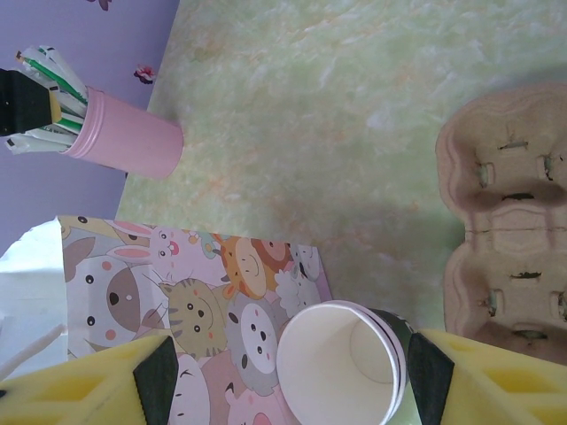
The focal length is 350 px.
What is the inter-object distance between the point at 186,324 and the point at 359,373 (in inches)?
7.24

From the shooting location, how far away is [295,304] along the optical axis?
0.312 m

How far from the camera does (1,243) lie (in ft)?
1.976

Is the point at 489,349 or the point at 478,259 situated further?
the point at 478,259

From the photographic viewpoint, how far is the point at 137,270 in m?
0.202

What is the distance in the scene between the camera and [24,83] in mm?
337

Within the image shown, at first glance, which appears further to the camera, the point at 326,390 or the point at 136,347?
the point at 326,390

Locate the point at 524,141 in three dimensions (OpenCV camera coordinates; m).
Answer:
(0.199, -0.060, 0.285)

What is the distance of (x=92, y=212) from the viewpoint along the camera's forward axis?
70.8 centimetres

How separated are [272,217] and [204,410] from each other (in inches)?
10.78

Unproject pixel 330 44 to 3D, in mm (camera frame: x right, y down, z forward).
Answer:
(56, -214, 436)

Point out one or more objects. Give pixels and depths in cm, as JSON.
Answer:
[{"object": "lidless paper cup", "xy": [341, 367], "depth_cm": 30.9}]

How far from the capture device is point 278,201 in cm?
44.2

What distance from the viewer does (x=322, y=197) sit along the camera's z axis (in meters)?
0.405

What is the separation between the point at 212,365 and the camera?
211mm

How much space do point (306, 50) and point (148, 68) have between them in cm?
42.1

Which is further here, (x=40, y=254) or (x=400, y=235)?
(x=400, y=235)

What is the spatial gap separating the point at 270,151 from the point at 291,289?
0.212m
